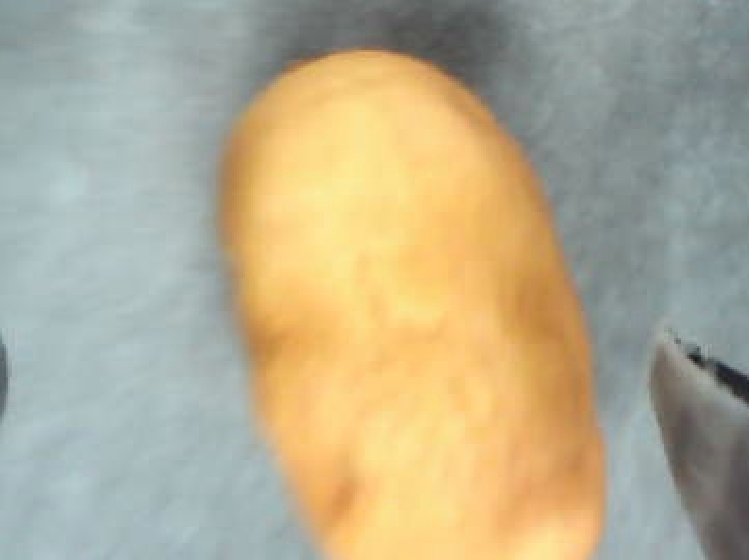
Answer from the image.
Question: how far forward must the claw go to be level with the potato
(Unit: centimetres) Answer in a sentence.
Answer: The forward offset of the potato from the gripper's fingertips along the tool axis is 1.5 centimeters.

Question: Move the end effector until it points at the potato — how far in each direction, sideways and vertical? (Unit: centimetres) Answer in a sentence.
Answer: Pointing the fingers straight at the potato calls for a shift of 0.8 centimeters to the right and 0.2 centimeters up.

